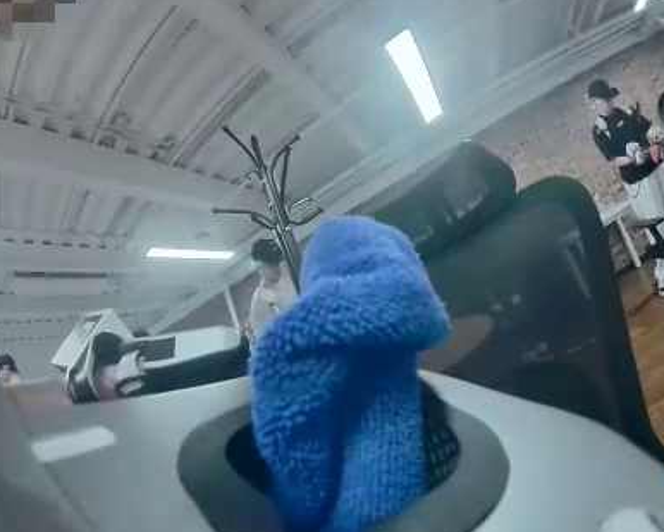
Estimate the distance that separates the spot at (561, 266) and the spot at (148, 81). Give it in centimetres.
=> Somewhere around 229.1 cm.
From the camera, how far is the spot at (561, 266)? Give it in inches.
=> 12.0 in or so.
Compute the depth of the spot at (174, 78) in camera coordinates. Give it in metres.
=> About 1.406 m from the camera.
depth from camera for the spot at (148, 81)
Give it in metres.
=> The camera is 1.333 m from the spot at (148, 81).
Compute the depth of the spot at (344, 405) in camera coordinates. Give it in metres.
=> Roughly 0.065 m.
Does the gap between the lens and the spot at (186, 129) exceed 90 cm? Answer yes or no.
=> Yes.
